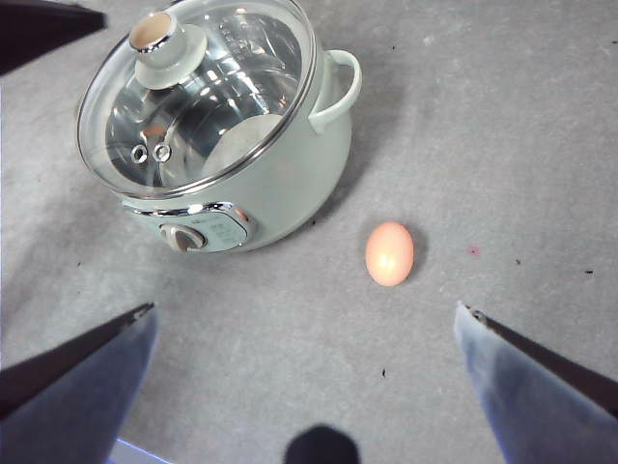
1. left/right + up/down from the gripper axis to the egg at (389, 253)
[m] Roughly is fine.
0.06 right; 0.08 down
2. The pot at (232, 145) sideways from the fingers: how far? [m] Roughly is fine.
0.10 left
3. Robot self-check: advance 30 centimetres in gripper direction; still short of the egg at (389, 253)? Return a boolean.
false
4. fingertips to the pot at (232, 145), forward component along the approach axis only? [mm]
384
